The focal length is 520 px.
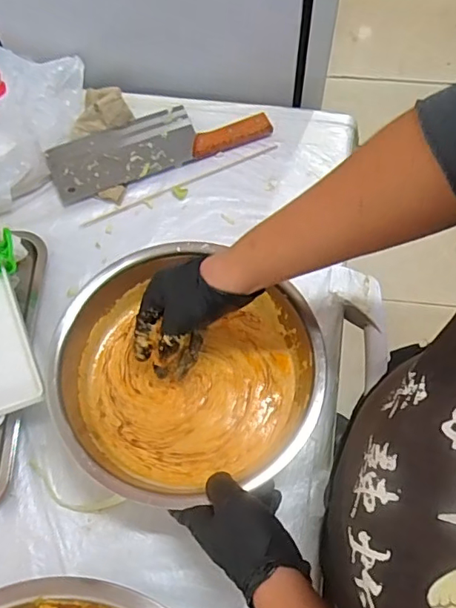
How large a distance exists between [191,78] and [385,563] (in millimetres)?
791

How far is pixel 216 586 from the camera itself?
0.503 m

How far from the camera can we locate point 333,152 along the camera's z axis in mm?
767

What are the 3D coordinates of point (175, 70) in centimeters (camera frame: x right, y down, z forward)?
(-8.4, -36.7, 85.6)

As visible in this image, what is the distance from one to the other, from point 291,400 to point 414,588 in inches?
12.71

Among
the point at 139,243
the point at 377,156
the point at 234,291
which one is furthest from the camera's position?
the point at 139,243

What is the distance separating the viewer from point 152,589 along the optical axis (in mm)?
510

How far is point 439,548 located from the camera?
245mm

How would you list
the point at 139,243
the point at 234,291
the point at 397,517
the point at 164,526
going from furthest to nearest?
the point at 139,243 → the point at 164,526 → the point at 234,291 → the point at 397,517

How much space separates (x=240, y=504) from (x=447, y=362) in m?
0.232

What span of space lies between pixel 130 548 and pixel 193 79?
0.704 m

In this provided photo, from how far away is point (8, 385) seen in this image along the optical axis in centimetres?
56.4

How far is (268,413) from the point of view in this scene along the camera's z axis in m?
0.561

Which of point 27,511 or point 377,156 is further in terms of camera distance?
point 27,511

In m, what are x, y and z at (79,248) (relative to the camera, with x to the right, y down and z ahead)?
(-0.202, -0.073, 0.712)

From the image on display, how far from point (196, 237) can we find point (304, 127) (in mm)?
236

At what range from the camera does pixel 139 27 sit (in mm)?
817

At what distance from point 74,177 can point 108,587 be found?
548 mm

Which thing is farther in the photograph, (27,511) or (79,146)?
(79,146)

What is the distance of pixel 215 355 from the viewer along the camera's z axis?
59.6cm

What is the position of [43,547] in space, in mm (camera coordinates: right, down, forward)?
(-197, 261, 533)

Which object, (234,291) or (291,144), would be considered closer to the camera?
(234,291)

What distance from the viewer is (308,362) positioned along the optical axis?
550mm
